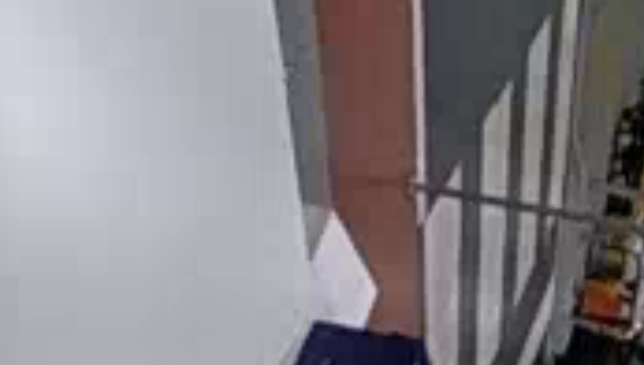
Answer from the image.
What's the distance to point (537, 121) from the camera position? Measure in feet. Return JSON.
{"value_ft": 19.9}
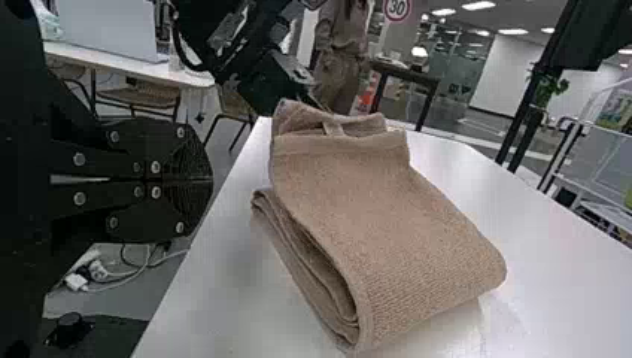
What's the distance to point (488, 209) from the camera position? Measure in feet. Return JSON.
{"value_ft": 1.7}
